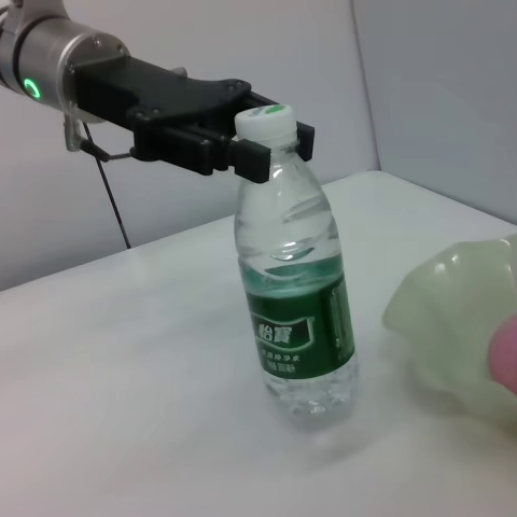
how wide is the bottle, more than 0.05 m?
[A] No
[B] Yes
B
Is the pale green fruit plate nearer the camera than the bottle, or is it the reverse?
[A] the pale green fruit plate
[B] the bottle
B
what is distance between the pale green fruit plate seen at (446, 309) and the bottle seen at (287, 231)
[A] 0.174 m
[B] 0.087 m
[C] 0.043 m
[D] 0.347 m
A
